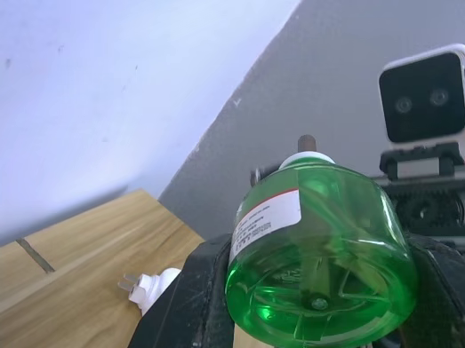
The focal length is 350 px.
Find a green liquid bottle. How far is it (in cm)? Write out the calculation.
Position in the image: (323, 274)
Edges: (232, 241), (413, 266)
Apparent size = √((413 − 232)² + (266 − 241)²) = 183 px
Real size ≈ 4.1 cm
Distance = focal length × real size / apparent size = 350 × 4.1 / 183 = 7.8 cm
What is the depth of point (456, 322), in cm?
6.2
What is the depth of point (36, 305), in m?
0.295
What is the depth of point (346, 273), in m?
0.076
